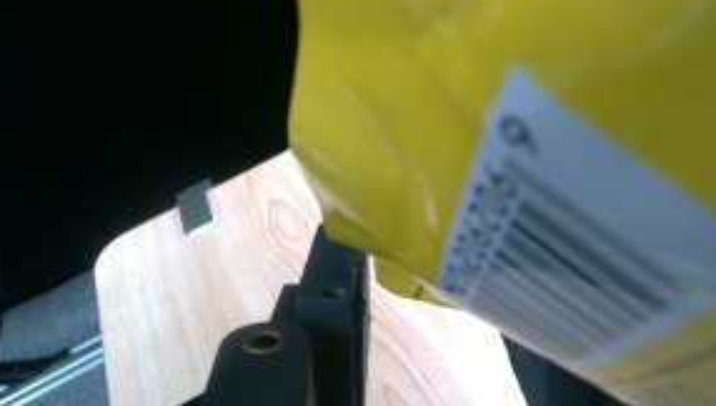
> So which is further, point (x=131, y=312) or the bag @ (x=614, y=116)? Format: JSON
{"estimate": "point (x=131, y=312)"}
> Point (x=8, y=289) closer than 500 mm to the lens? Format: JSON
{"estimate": false}
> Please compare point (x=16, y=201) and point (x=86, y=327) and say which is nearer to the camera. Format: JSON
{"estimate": "point (x=16, y=201)"}
